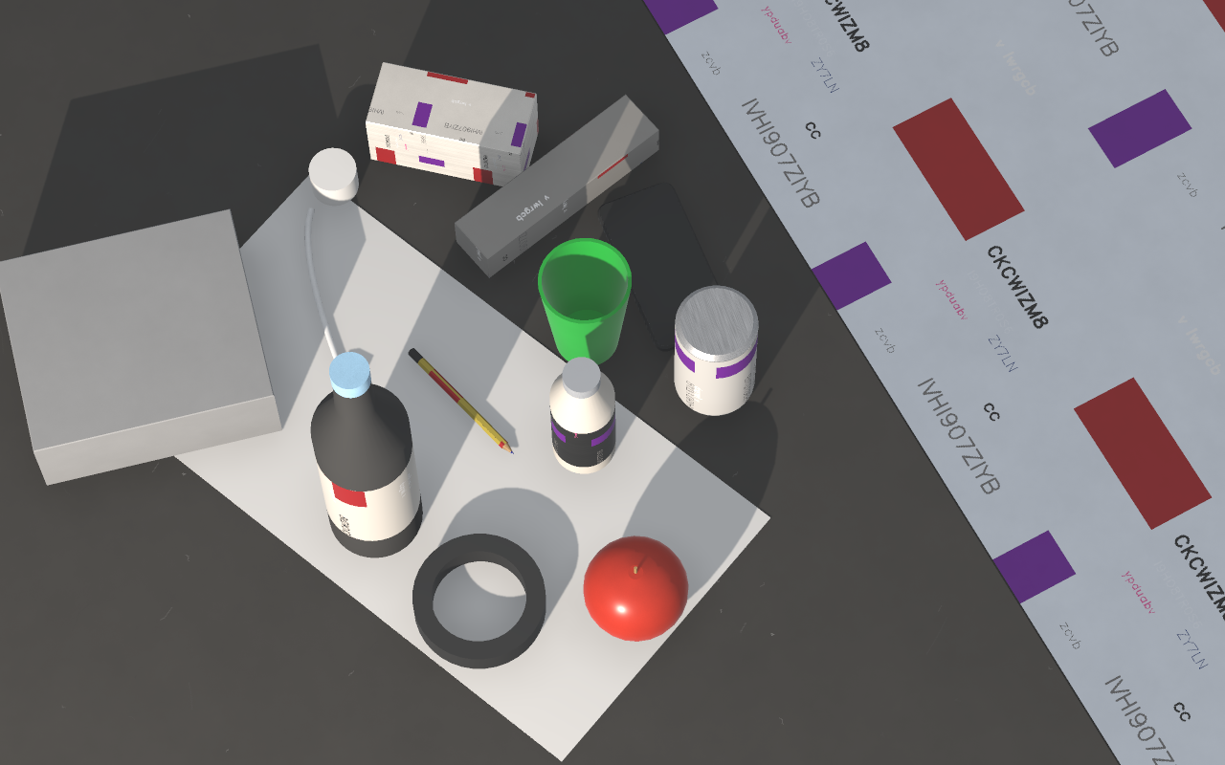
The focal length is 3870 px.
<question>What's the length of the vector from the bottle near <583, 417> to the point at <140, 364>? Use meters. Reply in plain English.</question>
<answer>Best guess: 0.36 m.</answer>
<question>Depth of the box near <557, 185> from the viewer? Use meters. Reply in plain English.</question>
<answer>3.20 m from the camera.</answer>
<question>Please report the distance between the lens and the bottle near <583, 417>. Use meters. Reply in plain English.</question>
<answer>Around 3.04 m.</answer>
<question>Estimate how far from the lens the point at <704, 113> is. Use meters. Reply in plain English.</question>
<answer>Depth: 3.27 m.</answer>
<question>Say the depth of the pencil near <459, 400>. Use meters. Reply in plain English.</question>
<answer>I'd say 3.16 m.</answer>
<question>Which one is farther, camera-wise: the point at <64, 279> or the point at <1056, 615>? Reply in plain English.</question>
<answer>The point at <1056, 615>, I'd say.</answer>
